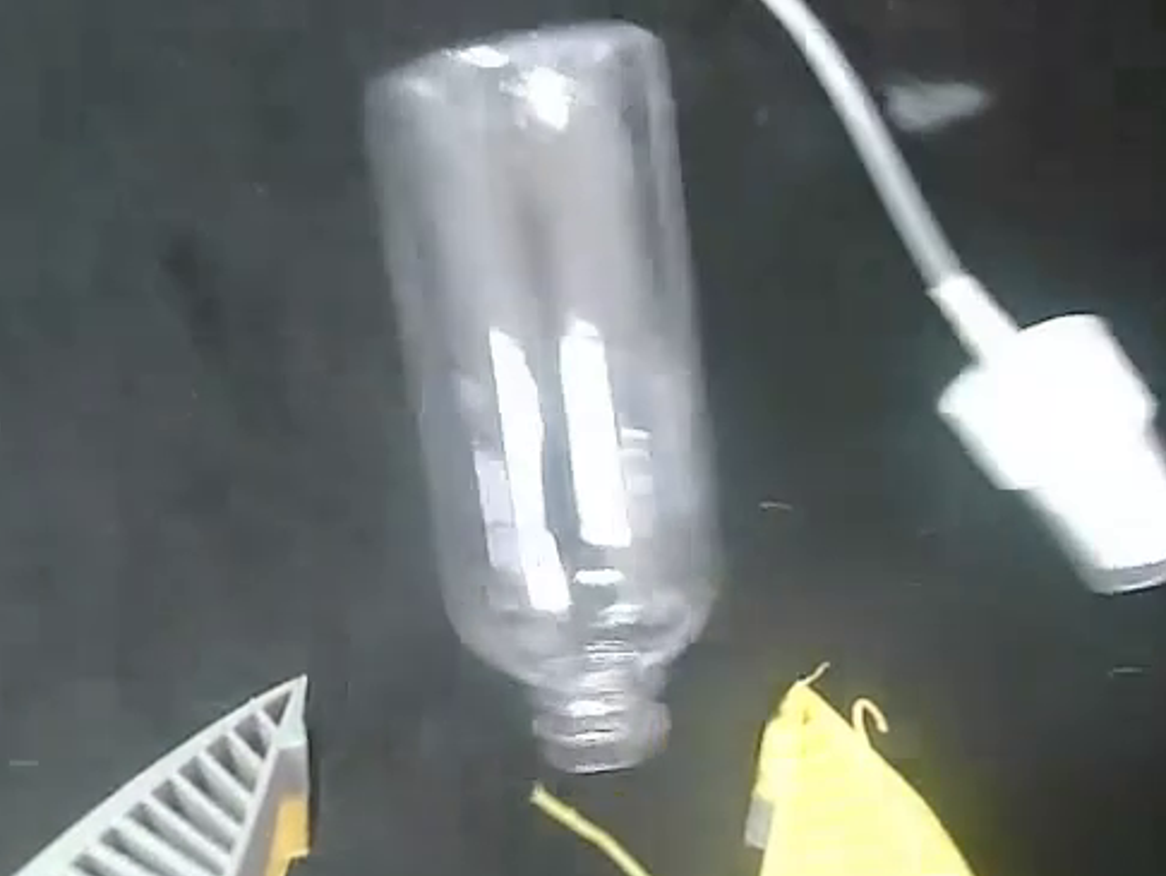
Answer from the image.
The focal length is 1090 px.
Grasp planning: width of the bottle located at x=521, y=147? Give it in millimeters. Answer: 51 mm
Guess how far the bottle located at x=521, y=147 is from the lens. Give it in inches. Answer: 7.3 in
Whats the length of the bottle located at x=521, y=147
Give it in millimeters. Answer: 133 mm
